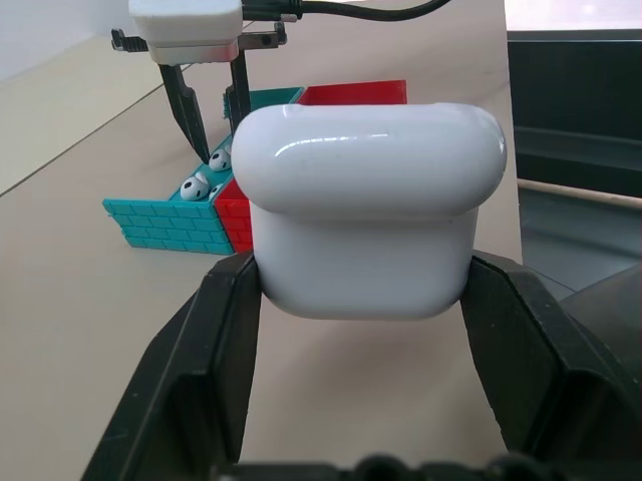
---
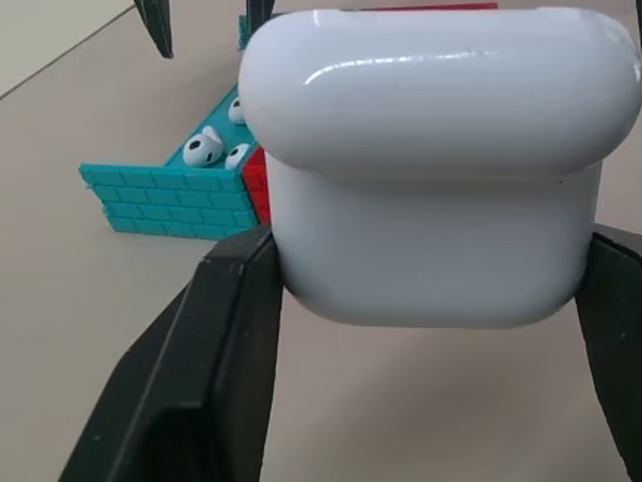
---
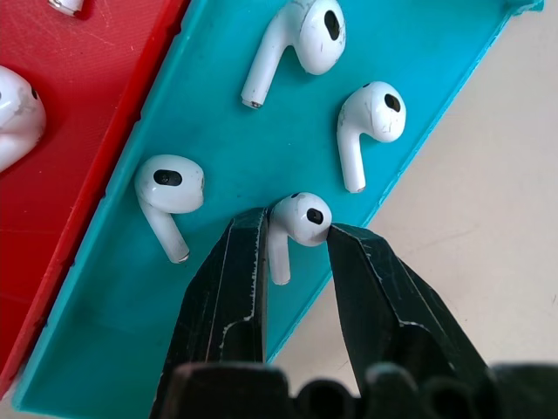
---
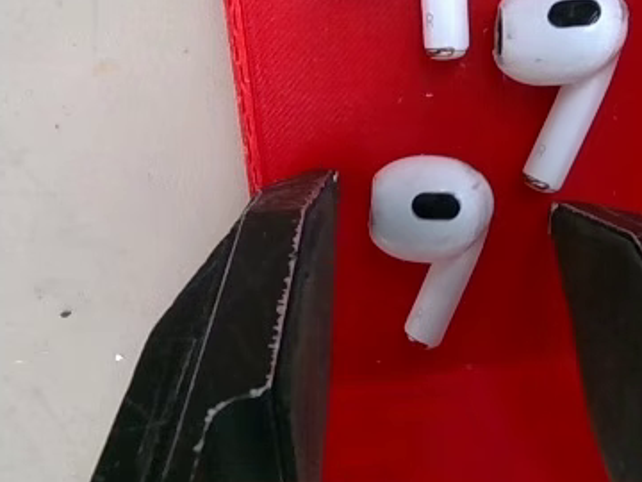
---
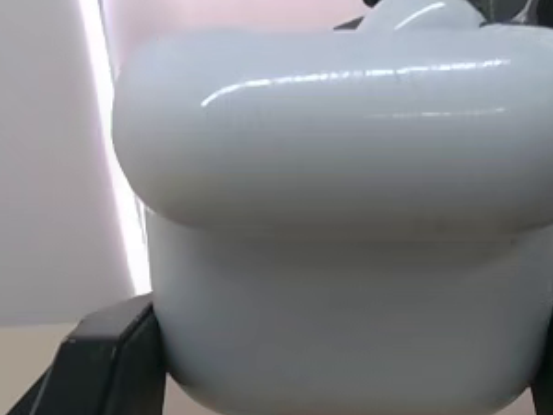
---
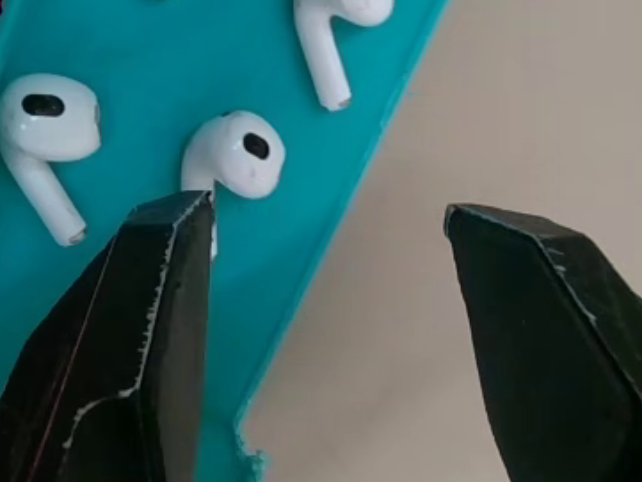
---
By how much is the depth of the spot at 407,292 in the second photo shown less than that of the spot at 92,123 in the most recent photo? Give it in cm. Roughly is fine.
3
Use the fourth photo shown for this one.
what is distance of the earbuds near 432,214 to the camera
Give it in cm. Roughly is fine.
9
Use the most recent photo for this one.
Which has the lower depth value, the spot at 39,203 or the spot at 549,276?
spot at 549,276
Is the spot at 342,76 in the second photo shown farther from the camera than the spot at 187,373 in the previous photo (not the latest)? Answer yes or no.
No.
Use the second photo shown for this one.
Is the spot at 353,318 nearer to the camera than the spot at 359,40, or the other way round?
spot at 359,40
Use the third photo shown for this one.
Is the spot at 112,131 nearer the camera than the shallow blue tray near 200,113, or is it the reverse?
spot at 112,131
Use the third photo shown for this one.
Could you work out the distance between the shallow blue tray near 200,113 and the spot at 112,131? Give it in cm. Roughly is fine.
3
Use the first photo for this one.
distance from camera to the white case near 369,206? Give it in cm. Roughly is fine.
7
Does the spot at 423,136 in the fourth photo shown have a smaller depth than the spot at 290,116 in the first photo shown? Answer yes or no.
No.
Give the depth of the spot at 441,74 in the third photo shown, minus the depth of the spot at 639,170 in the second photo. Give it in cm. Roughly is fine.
-8
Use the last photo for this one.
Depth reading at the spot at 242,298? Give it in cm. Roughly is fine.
15
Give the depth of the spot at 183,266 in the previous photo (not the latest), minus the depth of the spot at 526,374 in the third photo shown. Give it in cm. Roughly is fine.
4
